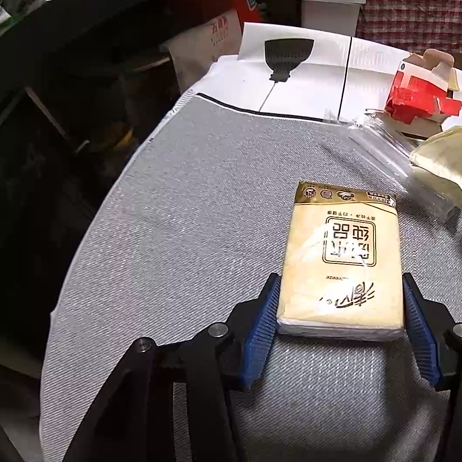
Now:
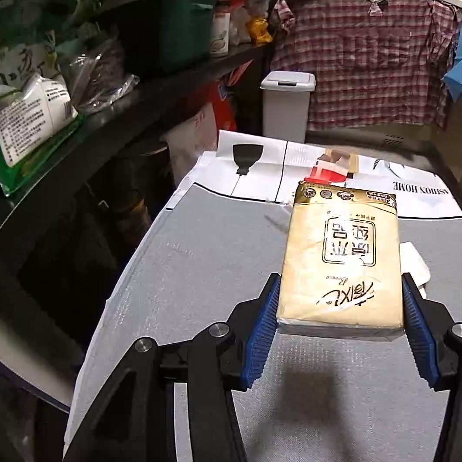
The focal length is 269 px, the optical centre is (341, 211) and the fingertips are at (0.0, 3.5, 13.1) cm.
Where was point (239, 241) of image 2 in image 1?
[262, 187]
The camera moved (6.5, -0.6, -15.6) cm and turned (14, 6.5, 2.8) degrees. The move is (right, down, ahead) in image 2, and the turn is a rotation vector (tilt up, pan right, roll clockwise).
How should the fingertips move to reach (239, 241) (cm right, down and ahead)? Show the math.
In image 1: (262, 187)
Lens distortion: too large to triangulate
Depth by eye ≈ 30.7 cm
Right of the camera ≈ -12.3 cm
Down from the camera ≈ 3.7 cm
Offset = (right, down, depth) − fingertips = (-12.3, 3.7, 30.7) − (0.0, 3.5, 13.1) = (-12.3, 0.2, 17.6) cm
Between the fingers? no
